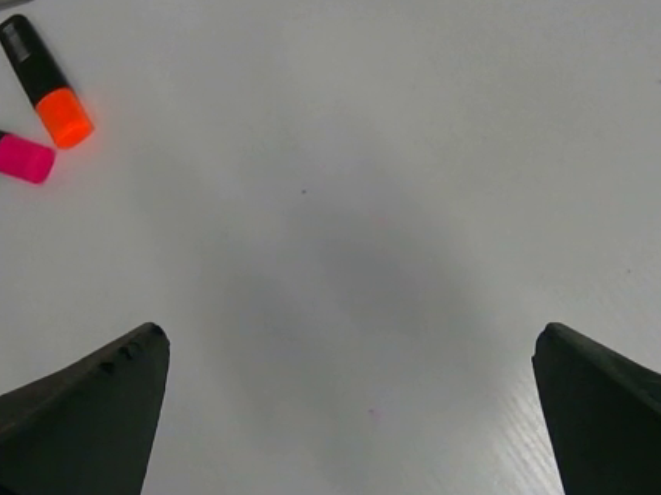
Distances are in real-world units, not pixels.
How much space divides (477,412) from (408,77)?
202 millimetres

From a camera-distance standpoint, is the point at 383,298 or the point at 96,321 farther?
the point at 96,321

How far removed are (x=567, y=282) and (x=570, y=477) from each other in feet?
0.752

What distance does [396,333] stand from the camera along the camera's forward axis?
0.348 meters

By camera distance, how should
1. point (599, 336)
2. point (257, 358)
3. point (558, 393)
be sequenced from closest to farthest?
point (558, 393), point (599, 336), point (257, 358)

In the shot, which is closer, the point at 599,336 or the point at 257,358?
the point at 599,336

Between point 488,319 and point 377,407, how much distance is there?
0.080 m

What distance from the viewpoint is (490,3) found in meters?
0.367

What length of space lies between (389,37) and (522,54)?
8.2 cm

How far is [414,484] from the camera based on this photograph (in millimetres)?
333

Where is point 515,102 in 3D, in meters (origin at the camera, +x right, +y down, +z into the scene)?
(0.110, -0.086, 0.355)

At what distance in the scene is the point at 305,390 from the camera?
1.157 ft

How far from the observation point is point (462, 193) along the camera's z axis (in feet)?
1.157

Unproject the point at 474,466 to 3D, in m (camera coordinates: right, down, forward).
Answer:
(0.079, 0.120, 0.329)

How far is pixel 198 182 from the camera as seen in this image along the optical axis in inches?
15.17

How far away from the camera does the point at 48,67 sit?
1.331 ft

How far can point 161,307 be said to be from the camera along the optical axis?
37.7 cm

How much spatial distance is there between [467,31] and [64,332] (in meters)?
0.312

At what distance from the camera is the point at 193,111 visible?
394mm

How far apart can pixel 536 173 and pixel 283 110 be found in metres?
0.159

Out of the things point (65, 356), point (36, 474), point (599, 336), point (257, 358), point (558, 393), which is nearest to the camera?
point (36, 474)

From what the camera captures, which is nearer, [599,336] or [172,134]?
[599,336]

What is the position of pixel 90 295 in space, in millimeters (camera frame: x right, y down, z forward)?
(-150, 30, 387)
